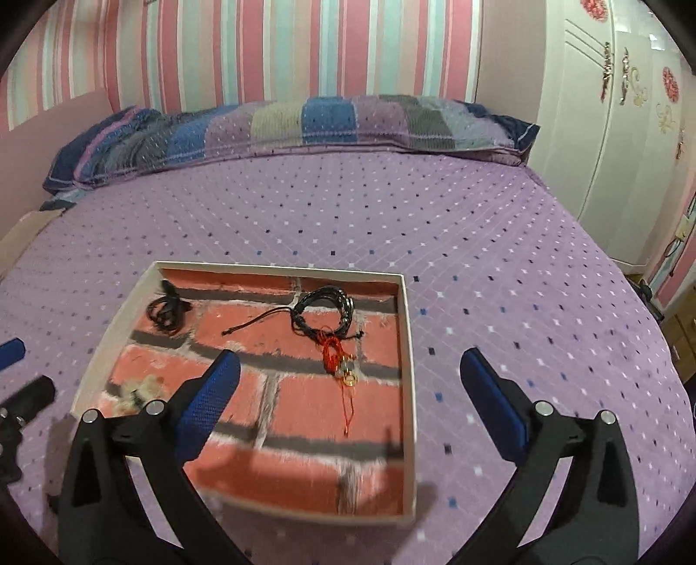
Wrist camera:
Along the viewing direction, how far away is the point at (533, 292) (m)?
It's roughly 0.310 m from the lens.
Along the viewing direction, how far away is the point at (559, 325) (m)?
It's roughly 0.265 m from the lens.
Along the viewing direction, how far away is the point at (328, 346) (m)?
It's roughly 0.257 m from the lens.
